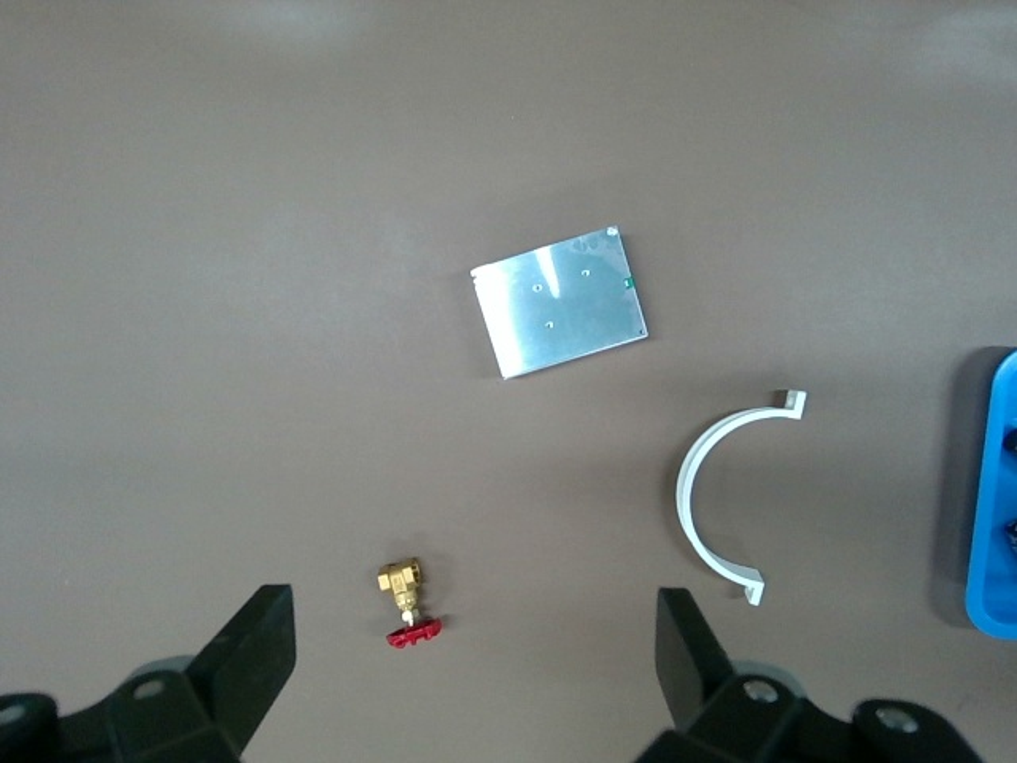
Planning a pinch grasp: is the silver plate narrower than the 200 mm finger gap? Yes
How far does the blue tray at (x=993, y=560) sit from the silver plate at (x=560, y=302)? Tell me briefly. About 467 mm.
